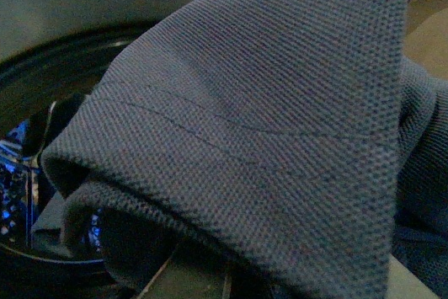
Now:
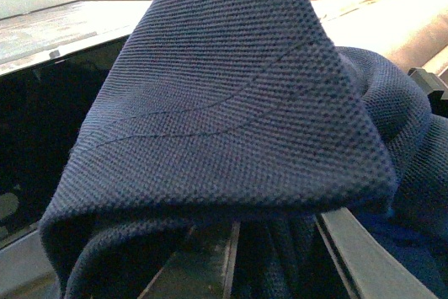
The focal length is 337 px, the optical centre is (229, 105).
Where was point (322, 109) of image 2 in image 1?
moved
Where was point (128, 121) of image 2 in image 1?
moved
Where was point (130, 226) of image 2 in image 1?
moved
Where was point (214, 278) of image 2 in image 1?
on the gripper
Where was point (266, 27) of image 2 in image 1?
moved
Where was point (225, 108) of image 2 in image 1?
moved
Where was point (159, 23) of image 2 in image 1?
moved
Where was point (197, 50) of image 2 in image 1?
moved
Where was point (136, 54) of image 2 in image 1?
moved
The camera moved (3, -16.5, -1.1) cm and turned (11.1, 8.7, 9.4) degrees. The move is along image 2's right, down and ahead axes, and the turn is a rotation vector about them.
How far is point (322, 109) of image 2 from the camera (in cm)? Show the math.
Same point in image 1: it moved, so can't triangulate
Depth ≈ 5.5 cm
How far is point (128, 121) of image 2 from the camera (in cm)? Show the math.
Same point in image 1: it moved, so can't triangulate
Depth ≈ 7.0 cm
